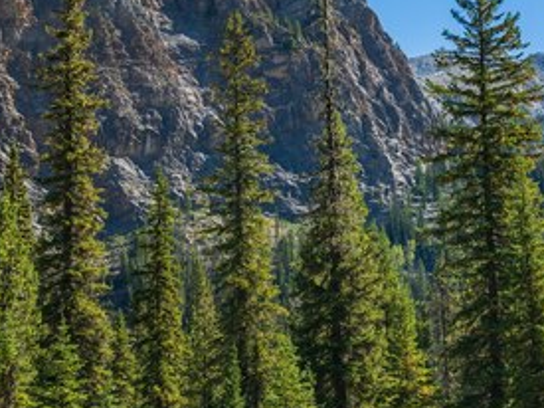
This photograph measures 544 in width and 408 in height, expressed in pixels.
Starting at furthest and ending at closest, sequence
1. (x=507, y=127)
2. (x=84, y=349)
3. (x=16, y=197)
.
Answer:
(x=16, y=197) → (x=84, y=349) → (x=507, y=127)

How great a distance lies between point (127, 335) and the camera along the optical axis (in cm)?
5067

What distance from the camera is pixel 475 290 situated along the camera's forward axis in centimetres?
2761

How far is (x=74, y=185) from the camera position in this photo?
31641 millimetres

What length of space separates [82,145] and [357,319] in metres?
11.2

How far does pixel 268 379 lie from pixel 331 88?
12.7 m

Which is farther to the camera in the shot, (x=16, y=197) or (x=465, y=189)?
(x=16, y=197)

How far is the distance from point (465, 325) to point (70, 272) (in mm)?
13072

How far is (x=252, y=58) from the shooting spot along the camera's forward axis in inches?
1442

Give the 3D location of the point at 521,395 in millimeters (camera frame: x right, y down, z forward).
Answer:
(7026, 5392, 26722)

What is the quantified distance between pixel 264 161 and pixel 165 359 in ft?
30.9

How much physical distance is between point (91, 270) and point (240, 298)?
7.72m

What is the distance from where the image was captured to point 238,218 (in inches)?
1455

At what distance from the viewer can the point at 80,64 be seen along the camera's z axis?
3203 centimetres

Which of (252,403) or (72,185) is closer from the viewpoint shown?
(72,185)

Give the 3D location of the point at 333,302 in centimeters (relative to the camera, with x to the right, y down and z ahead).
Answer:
(195, 314, 2990)

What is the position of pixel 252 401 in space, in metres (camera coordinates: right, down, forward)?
(-0.83, 8.06, 37.95)

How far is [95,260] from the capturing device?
106 feet

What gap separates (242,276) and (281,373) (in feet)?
15.0

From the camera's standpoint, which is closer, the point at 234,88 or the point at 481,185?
the point at 481,185

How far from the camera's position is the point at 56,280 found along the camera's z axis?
31.8 m

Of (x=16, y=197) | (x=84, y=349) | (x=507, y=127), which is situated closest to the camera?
(x=507, y=127)

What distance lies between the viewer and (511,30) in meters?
27.7
